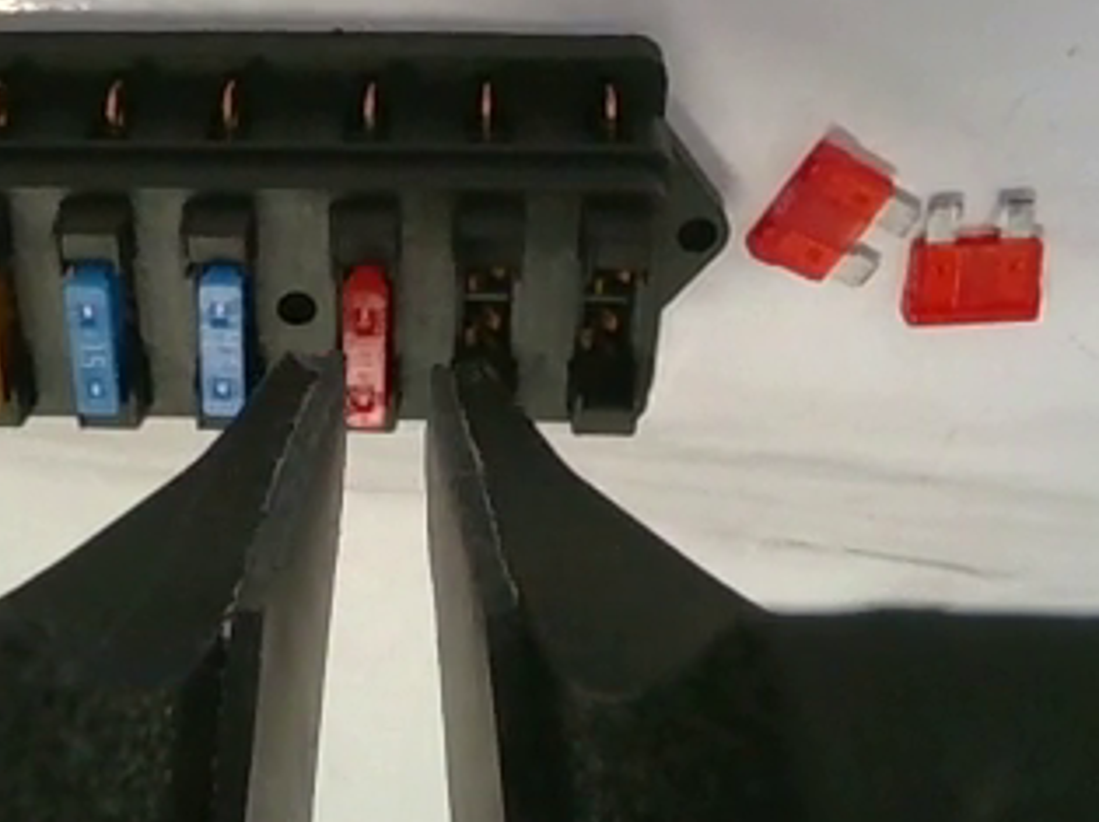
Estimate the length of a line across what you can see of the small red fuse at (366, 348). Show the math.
Actual size ≈ 2.0 cm
Edge pixels: (364, 267), (368, 428)
Apparent size = √((368 - 364)² + (428 - 267)²) = 161 px
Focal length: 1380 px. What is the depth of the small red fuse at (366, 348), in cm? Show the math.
Distance from the camera = focal length · actual size / apparent size = 1380 · 2.0 / 161 = 17.1 cm
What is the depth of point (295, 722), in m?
0.095
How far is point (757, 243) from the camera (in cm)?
19.6
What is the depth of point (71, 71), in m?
0.178
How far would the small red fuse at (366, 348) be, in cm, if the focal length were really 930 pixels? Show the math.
Distance from the camera = focal length · actual size / apparent size = 930 · 2.0 / 161 = 11.6 cm
